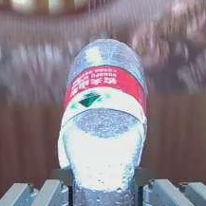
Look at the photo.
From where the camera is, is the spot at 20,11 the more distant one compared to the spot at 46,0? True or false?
False
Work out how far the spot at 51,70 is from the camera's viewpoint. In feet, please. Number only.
4.4
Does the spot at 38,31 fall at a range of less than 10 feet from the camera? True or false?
True
